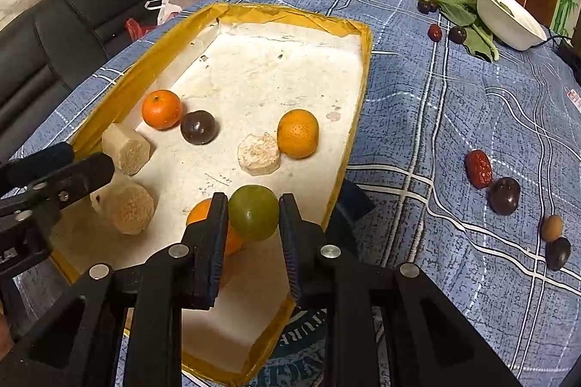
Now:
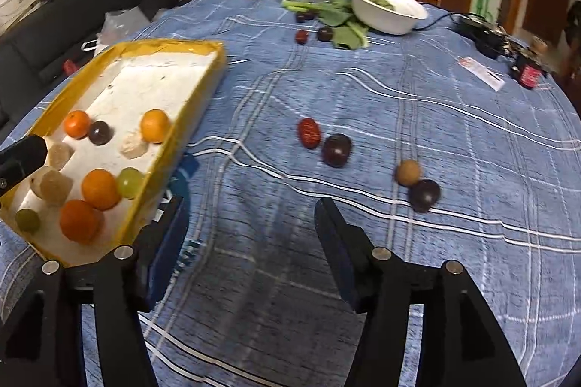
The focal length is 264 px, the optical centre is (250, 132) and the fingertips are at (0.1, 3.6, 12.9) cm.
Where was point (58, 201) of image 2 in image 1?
[137, 228]
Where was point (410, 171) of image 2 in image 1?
[555, 226]
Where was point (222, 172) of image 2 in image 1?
[422, 231]
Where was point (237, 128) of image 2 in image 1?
[426, 160]
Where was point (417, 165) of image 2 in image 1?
[560, 221]
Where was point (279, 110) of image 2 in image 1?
[452, 135]
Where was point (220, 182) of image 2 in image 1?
[419, 245]
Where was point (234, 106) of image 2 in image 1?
[412, 123]
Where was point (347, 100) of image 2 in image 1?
[501, 128]
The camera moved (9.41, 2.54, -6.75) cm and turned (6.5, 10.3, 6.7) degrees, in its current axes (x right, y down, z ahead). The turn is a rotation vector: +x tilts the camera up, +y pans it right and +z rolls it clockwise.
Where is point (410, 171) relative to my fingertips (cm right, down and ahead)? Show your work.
Match in image 1: (555, 226)
Lens distortion: too large to triangulate
Depth ≈ 17.7 cm
Right of the camera ≈ 12.6 cm
Down from the camera ≈ 3.0 cm
From the fingertips = (right, down, depth) − fingertips = (12.6, 3.0, 17.7) − (0.1, 3.6, 12.9) = (12.5, -0.6, 4.8) cm
Would closing now pinch that exact spot? no
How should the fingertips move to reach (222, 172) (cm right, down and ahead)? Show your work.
Match in image 1: (422, 231)
Lens distortion: too large to triangulate
Depth ≈ 18.6 cm
Right of the camera = (x − centre x) × depth ÷ focal length = (222 − 250) × 18.6 ÷ 264 = -2.0 cm
Down from the camera = (y − centre y) × depth ÷ focal length = (172 − 132) × 18.6 ÷ 264 = 2.8 cm
From the fingertips = (right, down, depth) − fingertips = (-2.0, 2.8, 18.6) − (0.1, 3.6, 12.9) = (-2.1, -0.8, 5.7) cm
Would closing now pinch that exact spot? no
